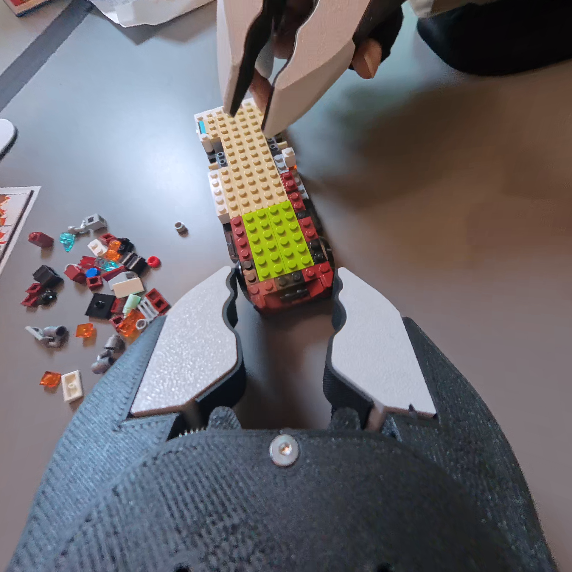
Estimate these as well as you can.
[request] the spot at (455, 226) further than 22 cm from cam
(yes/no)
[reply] no
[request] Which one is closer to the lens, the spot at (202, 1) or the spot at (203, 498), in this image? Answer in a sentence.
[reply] Between the spot at (203, 498) and the spot at (202, 1), the nearer to the camera turns out to be the spot at (203, 498).
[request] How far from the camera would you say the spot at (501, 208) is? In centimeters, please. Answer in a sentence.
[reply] From where the picture was taken, the spot at (501, 208) is about 16.2 cm away.
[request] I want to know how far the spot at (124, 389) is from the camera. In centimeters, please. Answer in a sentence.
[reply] Looking through the camera, the spot at (124, 389) is about 6.5 cm away.
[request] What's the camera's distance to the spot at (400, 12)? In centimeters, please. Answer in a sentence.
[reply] The distance between the lens and the spot at (400, 12) is 13.9 cm.
